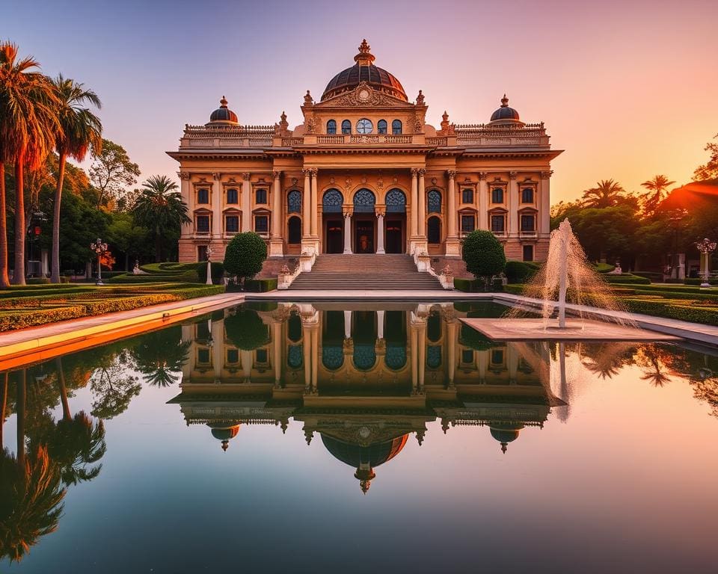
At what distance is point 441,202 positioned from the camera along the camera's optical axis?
136ft

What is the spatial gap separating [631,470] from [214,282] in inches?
1289

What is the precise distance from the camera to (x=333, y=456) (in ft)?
14.7

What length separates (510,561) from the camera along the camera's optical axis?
2.87 meters

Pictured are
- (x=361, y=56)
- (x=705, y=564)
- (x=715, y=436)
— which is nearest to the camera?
(x=705, y=564)

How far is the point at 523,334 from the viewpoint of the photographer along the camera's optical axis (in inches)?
455

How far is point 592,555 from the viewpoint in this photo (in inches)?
116

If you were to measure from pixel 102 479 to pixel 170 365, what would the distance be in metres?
4.83

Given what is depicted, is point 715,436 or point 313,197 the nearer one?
point 715,436

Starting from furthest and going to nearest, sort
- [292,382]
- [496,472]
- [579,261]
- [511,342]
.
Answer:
[579,261] > [511,342] > [292,382] > [496,472]

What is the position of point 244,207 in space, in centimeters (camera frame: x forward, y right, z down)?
(4225, -1123, -779)

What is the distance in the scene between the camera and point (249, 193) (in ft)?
138

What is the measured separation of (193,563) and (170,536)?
15.3 inches

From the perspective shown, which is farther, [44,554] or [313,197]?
[313,197]

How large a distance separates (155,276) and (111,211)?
30.1m

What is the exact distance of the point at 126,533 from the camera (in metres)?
3.19

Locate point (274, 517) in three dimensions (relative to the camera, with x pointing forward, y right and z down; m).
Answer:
(3.35, -0.66, 1.79)

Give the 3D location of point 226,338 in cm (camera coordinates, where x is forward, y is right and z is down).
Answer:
(1154, -355, 139)

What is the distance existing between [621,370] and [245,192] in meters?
39.1

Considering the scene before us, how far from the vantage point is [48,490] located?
3.79 m

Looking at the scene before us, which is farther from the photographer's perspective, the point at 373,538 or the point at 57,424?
the point at 57,424

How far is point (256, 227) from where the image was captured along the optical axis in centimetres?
4244

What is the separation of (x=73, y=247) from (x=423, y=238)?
112 feet
